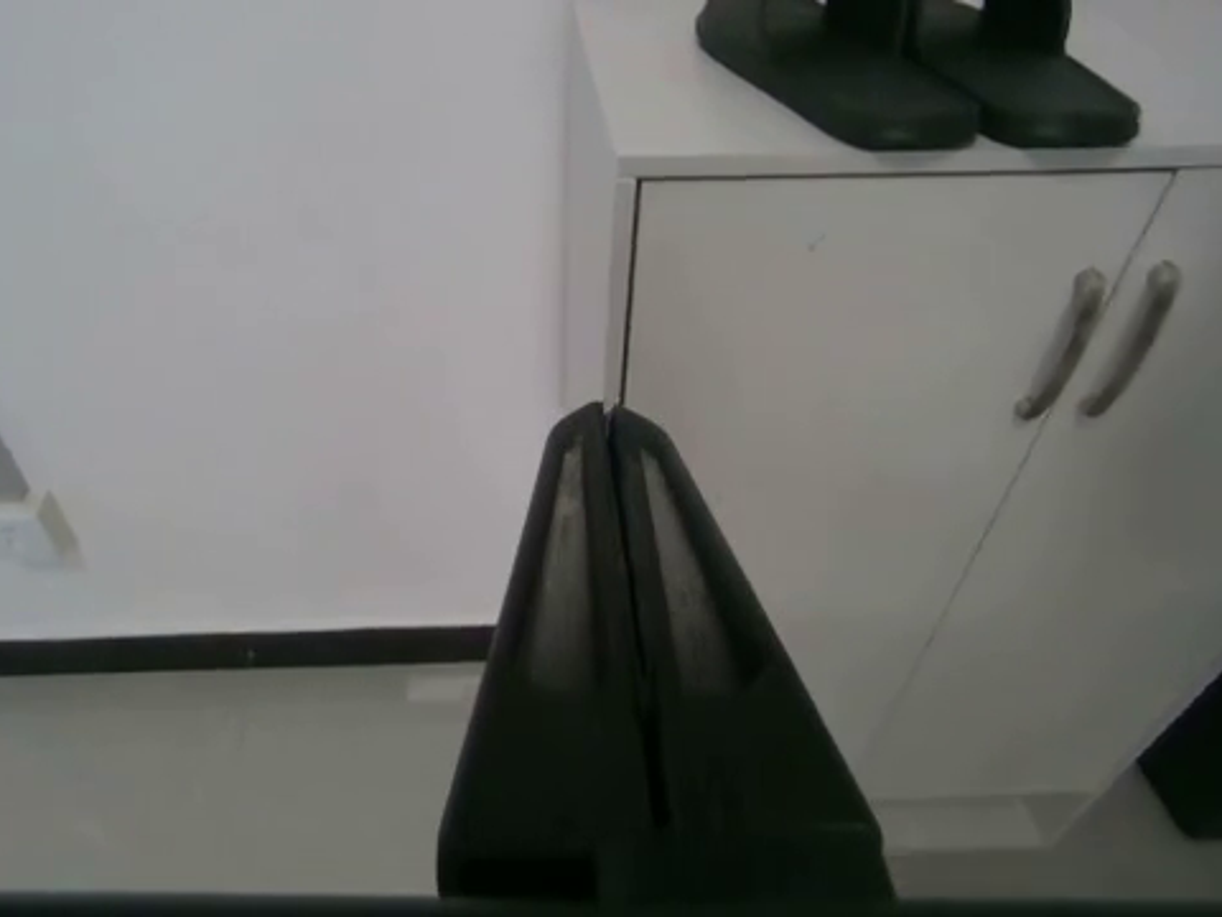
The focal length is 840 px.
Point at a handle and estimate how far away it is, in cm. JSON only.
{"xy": [1162, 289], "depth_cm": 39.9}
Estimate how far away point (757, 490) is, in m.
0.481
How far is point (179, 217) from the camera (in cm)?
65.0
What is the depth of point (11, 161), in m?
0.618
